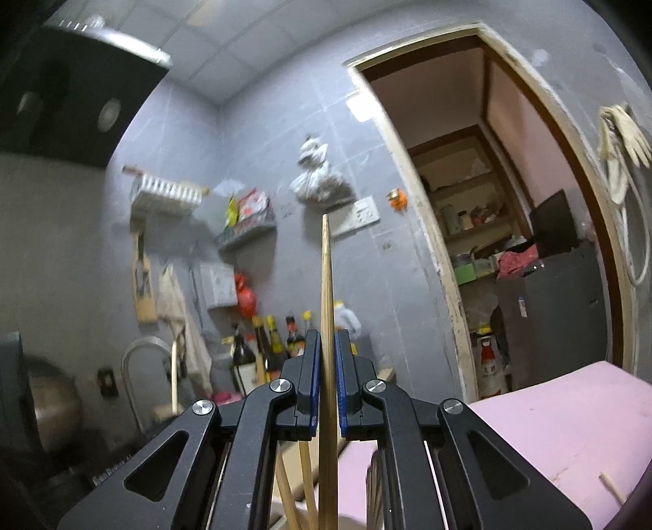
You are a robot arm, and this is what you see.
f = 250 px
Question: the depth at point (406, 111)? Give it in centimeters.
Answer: 171.8

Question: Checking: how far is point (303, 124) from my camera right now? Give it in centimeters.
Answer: 92.5

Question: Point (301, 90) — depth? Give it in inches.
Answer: 37.2

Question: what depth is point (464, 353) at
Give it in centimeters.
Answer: 64.9

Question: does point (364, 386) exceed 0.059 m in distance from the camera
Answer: Yes.

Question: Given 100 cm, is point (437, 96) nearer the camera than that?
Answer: No.

